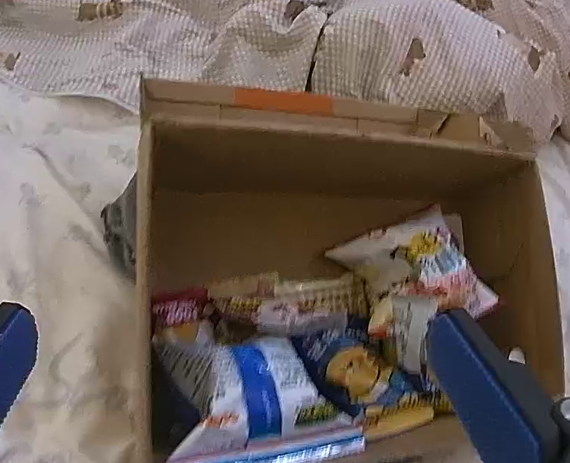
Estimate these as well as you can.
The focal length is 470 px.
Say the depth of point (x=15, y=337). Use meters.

0.090 m

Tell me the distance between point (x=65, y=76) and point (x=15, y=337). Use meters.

0.469 m

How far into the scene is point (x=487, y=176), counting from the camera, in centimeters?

34.3 cm

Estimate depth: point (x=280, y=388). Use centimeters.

22.7 cm

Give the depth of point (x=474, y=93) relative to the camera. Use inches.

18.9 in

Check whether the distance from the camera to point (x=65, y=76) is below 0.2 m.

no

